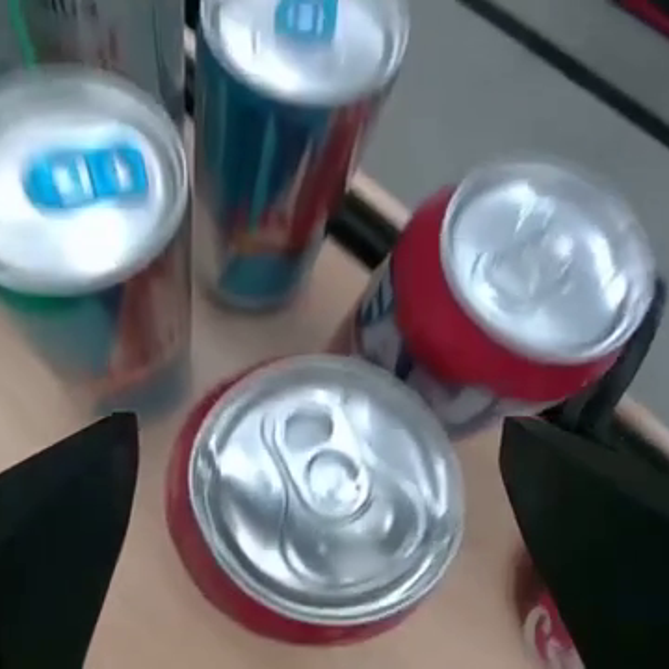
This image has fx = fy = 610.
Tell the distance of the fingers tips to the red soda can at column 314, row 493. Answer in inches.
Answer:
roughly 0.4 in
